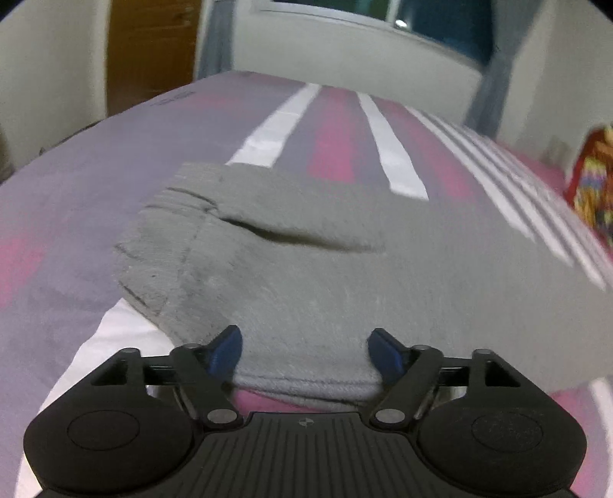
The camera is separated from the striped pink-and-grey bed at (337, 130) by 16.5 in.
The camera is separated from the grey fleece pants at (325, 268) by 7.0 in.
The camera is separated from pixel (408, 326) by 6.0 in.
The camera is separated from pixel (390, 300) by 6.5 in.
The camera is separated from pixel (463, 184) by 13.6 in.
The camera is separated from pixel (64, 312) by 5.3 in.
